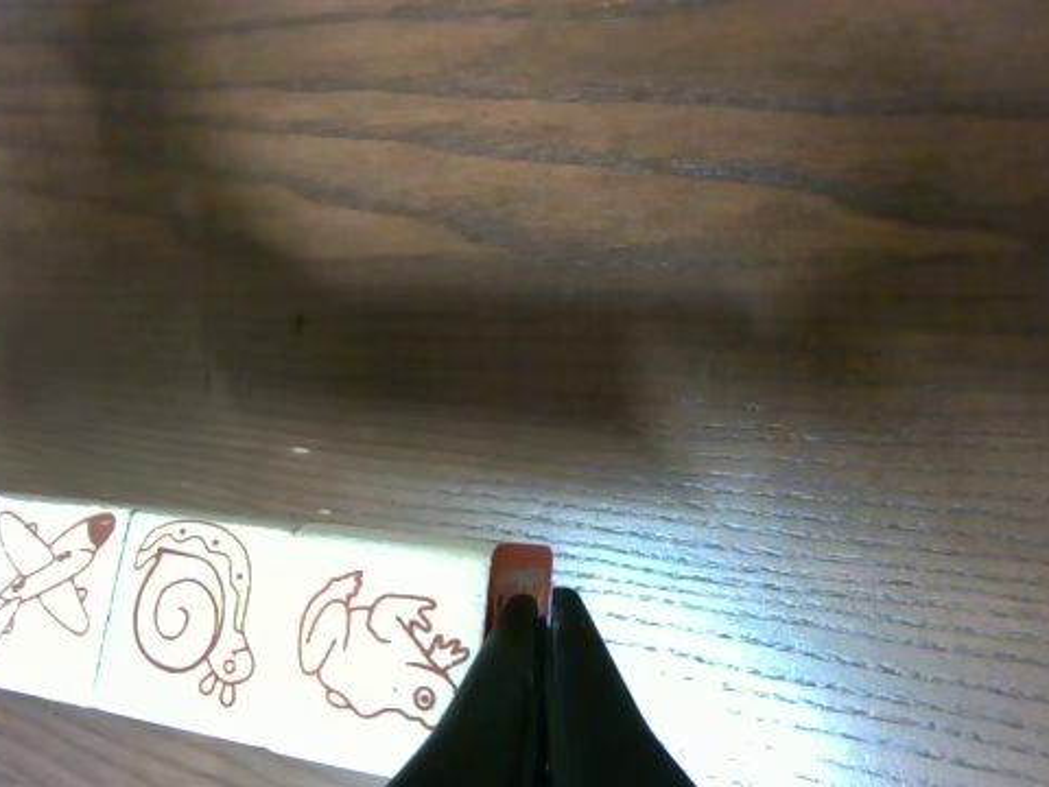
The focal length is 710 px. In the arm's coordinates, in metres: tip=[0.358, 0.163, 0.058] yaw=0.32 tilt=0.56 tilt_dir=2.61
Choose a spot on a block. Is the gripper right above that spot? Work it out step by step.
Block: at (42, 543)
Spot straight below the gripper: (641, 546)
Error right in the image: about -0.071 m
Error up in the image: about 0.012 m
Image right, in the arm's axes = (cos(yaw), sin(yaw)) = (cos(0.32), sin(0.32)) = (0.949, 0.315)
Image up, in the arm's axes = (-sin(yaw), cos(yaw)) = (-0.315, 0.949)
Move = error right * image right + error up * image up = -0.071 * (0.949, 0.315) + 0.012 * (-0.315, 0.949) = (-0.071, -0.011) m
Goal = tip + move = (0.358, 0.163) + (-0.071, -0.011) = (0.287, 0.152) m
Distance to move = sqrt((-0.071)^2 + (-0.011)^2) = 0.072 m
Lined up (within 0.02 m)? 0.072 >= 0.02, so no
